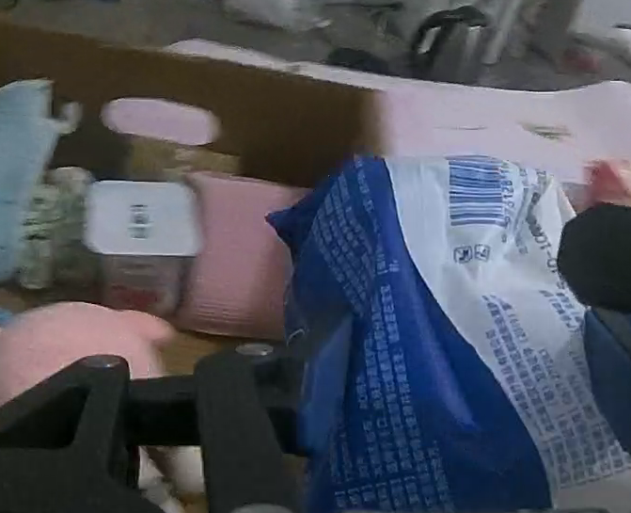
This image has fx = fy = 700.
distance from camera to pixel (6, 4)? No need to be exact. The estimated depth of pixel (6, 4) from the camera is 1576 millimetres.
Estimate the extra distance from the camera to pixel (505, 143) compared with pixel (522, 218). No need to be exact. Pixel (505, 143) is more remote from the camera than pixel (522, 218) by 517 millimetres.
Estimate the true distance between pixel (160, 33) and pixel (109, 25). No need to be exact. A straight line from pixel (160, 33) to pixel (109, 25) would be 132 millimetres long.
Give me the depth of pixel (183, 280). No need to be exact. Seen from the camera, pixel (183, 280) lies at a depth of 414 millimetres.
